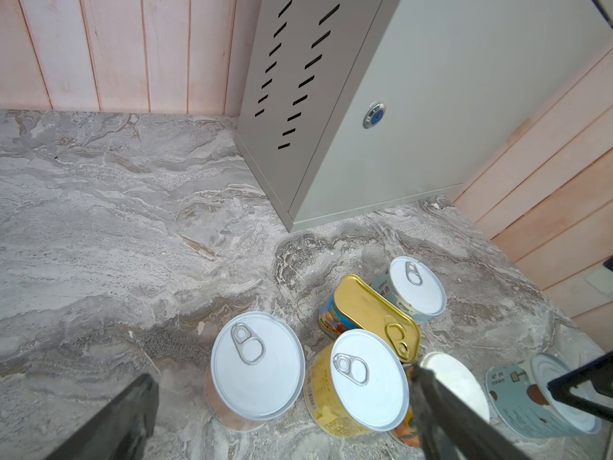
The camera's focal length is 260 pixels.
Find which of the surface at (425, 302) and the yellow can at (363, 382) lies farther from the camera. The surface at (425, 302)
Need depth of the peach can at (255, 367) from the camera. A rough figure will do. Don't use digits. Eight inches
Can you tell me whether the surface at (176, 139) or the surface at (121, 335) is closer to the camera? The surface at (121, 335)
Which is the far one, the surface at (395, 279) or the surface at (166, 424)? The surface at (395, 279)
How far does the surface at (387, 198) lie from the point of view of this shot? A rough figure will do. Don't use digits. Twenty inches
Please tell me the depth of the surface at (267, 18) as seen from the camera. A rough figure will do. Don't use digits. Thirteen inches
